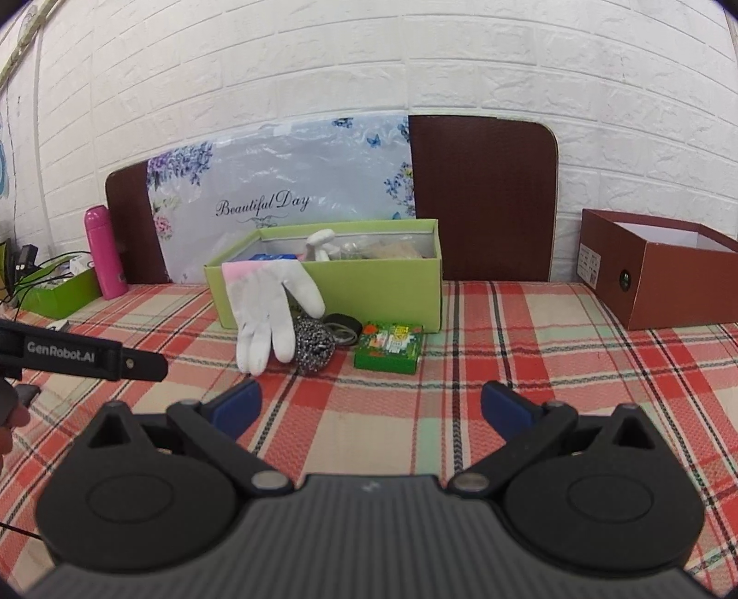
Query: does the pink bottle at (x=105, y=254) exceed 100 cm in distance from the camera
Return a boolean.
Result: false
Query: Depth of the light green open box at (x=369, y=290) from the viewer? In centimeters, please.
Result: about 35.4 cm
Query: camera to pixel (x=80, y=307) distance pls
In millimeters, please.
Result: about 524 mm
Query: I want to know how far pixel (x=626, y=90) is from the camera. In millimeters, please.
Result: about 342 mm
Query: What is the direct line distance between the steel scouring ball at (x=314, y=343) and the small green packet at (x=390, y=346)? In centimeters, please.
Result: about 7.3 cm
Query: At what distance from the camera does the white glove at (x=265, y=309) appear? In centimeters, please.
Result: about 34.4 cm
